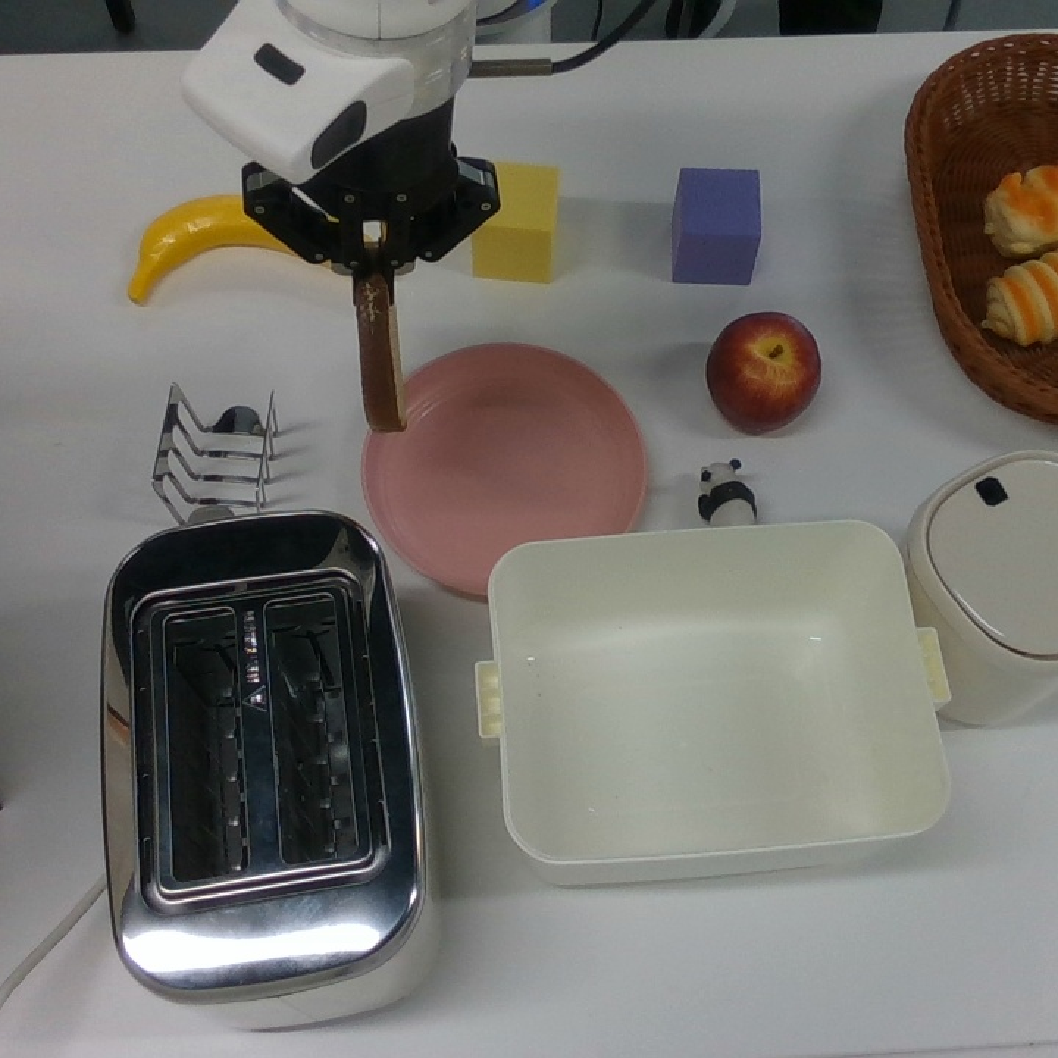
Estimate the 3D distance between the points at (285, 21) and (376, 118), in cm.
5.2
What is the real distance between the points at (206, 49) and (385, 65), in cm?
7.4
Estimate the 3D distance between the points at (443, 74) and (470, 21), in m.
0.024
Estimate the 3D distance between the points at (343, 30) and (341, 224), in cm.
15.1
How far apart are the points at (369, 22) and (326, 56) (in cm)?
2.4
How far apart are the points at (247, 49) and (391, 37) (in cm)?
6.0
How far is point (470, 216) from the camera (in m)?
0.679
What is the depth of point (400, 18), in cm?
51.7
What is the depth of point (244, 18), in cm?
53.5
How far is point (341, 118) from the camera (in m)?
0.533
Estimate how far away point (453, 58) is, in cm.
55.4
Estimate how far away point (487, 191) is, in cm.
67.0
